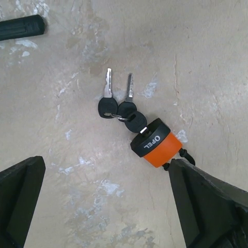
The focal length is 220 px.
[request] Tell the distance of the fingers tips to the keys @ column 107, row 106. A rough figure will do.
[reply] 0.11 m
